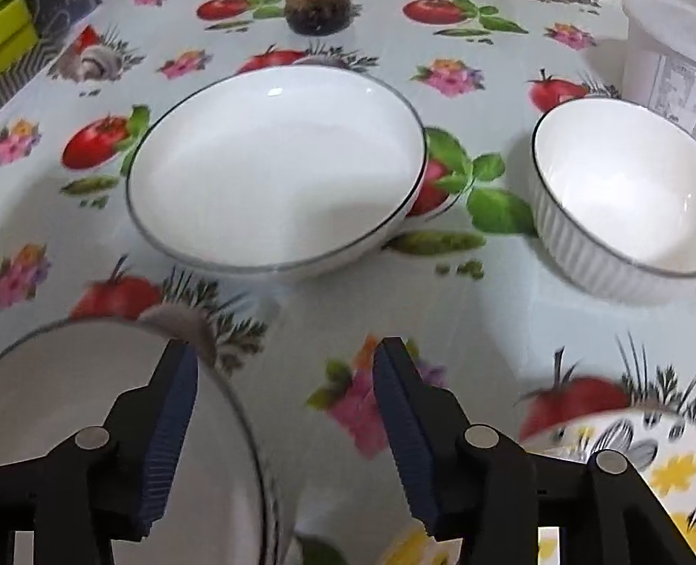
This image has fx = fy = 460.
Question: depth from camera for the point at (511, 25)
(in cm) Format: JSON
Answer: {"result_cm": 37.7}

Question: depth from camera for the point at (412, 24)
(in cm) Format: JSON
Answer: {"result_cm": 38.6}

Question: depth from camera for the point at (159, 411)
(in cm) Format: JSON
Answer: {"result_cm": 8.5}

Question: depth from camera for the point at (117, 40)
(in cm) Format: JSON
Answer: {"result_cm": 40.1}

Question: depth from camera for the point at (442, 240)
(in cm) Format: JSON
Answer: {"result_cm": 24.2}

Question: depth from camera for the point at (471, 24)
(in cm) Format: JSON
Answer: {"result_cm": 38.2}

